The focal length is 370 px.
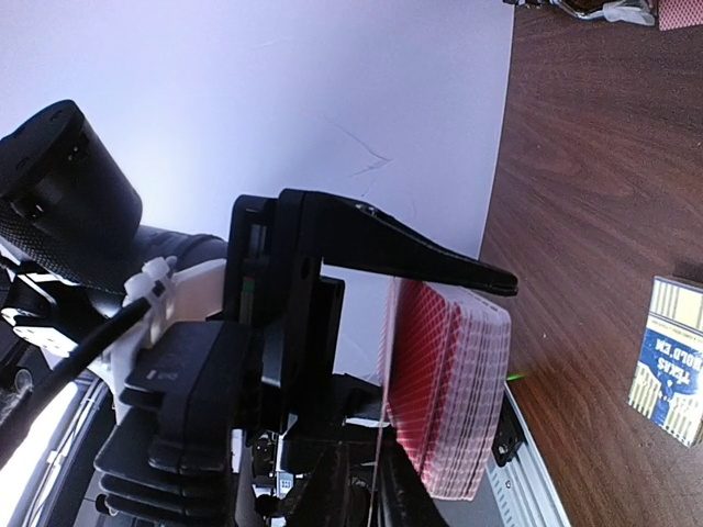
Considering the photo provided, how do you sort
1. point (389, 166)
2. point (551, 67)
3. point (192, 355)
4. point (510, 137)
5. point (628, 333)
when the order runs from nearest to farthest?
point (192, 355)
point (628, 333)
point (551, 67)
point (510, 137)
point (389, 166)

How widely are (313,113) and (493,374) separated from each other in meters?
0.472

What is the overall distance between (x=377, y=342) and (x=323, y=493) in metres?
0.601

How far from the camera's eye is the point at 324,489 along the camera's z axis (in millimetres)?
69

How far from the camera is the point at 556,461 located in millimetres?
296

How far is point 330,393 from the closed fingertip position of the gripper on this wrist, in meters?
0.076

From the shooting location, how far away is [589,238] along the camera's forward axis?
282mm

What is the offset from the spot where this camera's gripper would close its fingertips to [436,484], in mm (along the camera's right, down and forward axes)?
(22, 11, 2)

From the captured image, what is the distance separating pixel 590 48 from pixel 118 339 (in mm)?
378

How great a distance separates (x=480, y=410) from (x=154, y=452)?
7.9 centimetres

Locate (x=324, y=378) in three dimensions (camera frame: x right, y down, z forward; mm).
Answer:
(-16, 58, 178)

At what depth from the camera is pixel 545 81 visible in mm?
332

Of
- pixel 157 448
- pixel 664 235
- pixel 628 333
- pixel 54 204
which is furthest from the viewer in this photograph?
pixel 628 333

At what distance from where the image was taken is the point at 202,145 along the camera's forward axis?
1.649ft

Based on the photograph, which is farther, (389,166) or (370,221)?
(389,166)

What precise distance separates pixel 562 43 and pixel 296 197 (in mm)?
345

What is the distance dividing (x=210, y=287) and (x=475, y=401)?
90 millimetres

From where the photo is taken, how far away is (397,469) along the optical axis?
7.6 cm

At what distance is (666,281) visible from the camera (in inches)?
6.87

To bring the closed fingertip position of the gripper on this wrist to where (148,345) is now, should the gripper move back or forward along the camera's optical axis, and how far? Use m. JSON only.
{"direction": "back", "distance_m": 0.017}

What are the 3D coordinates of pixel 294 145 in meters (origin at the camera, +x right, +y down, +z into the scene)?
(-0.089, -0.165, 0.511)

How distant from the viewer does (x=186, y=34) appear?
0.417 m

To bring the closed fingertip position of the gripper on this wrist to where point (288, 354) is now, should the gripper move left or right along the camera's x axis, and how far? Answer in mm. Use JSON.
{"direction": "left", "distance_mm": 26}

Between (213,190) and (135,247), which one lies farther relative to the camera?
(213,190)

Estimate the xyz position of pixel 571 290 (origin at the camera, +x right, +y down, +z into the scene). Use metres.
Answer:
(0.200, 0.027, 0.307)

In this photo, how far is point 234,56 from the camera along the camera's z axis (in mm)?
441
